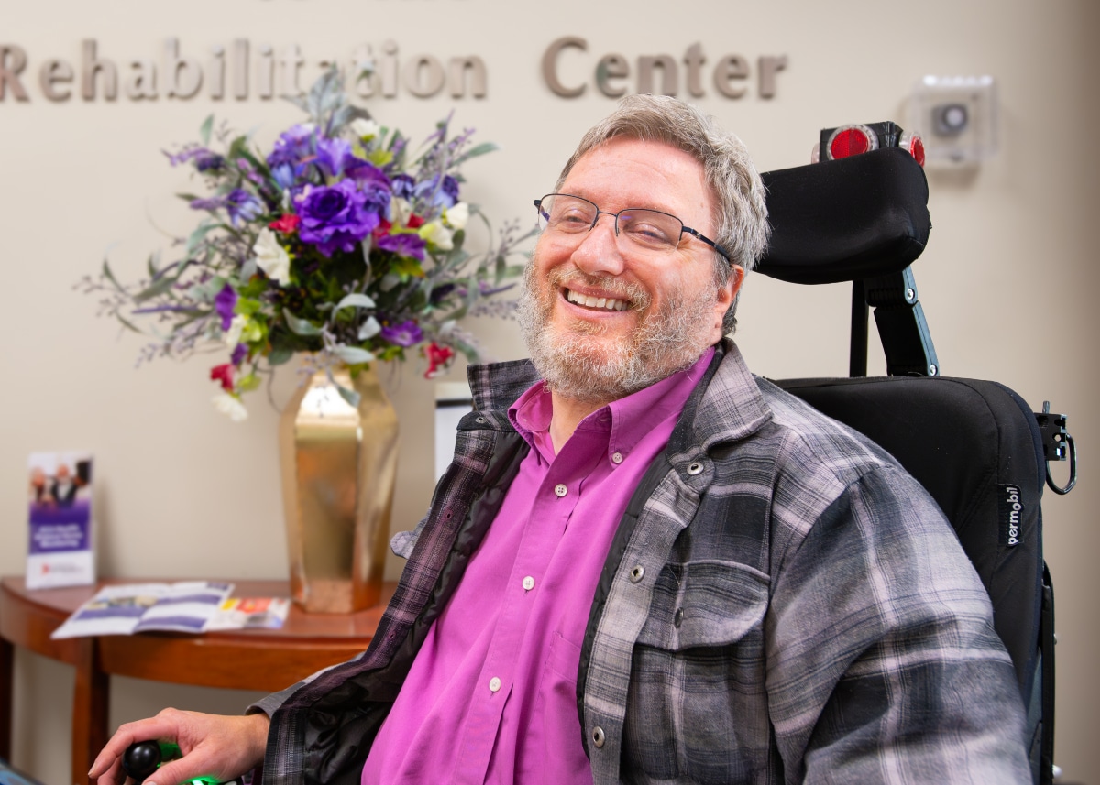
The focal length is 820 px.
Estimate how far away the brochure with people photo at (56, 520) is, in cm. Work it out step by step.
Opposite edges: (60, 452), (60, 587)
True size ~ 30.6 cm
Apparent size = 587 - 452 = 135 px
Depth = focal length * true size / apparent size = 820 * 30.6 / 135 = 185.9 cm
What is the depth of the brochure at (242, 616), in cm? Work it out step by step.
Opposite edges: (214, 614), (288, 612)
True size ~ 15.1 cm
Apparent size = sqrt((288 - 214)**2 + (614 - 612)**2) = 74 px
Depth = focal length * true size / apparent size = 820 * 15.1 / 74 = 167.3 cm
